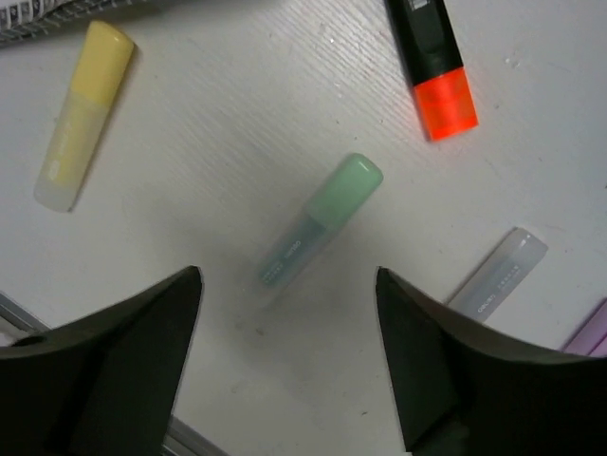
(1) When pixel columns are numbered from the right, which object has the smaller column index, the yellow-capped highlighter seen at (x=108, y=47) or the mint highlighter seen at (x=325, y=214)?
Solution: the mint highlighter
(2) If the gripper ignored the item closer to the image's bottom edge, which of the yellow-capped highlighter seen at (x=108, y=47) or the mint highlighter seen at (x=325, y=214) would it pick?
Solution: the yellow-capped highlighter
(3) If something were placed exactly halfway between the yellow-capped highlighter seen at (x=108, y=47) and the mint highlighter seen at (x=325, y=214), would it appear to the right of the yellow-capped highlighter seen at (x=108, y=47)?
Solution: yes
